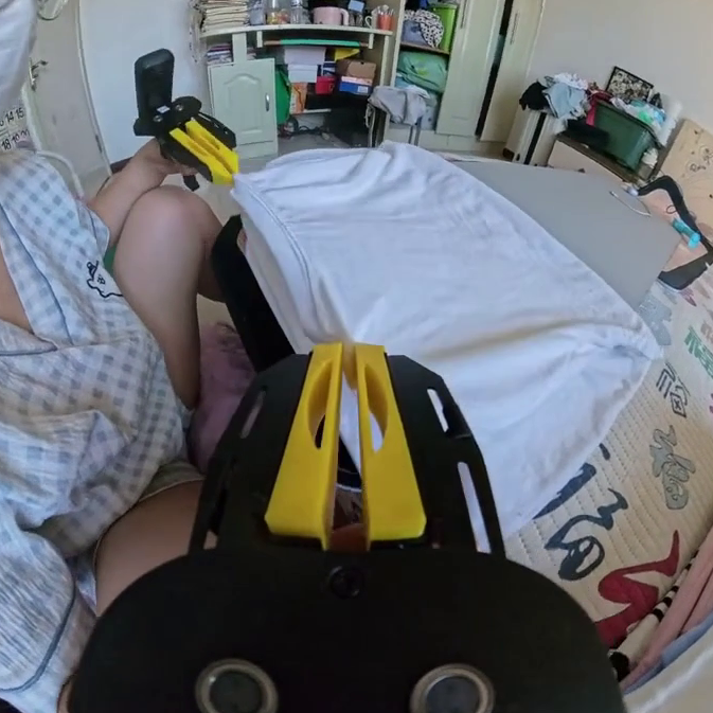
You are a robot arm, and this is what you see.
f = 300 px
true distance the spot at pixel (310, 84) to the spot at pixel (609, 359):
2957 mm.
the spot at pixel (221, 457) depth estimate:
71 mm.
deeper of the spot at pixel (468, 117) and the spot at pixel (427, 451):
The spot at pixel (468, 117).
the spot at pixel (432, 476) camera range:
70 mm.
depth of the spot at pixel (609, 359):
308 mm.
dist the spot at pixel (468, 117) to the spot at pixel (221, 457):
3385 mm.
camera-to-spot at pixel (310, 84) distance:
1925 mm.
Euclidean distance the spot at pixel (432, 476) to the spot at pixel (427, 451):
7 mm.
